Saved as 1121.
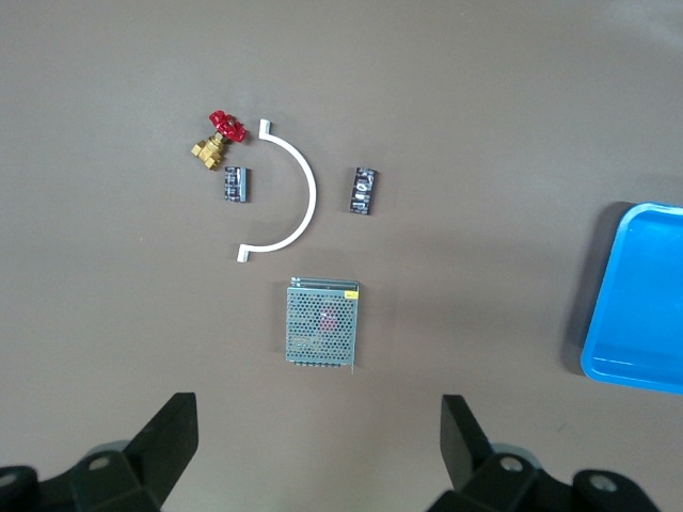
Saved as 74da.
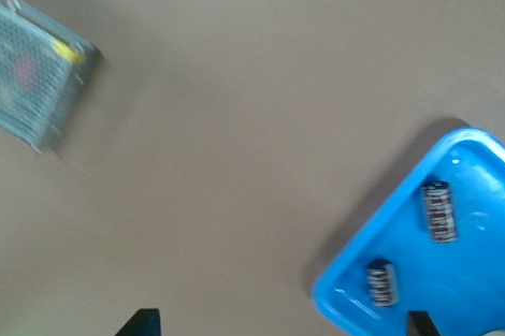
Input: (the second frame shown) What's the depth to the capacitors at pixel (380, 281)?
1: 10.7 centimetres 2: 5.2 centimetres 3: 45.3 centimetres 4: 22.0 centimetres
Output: 3
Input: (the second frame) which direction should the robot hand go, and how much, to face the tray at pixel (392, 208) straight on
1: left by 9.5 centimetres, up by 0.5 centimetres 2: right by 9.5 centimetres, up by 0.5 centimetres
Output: 2
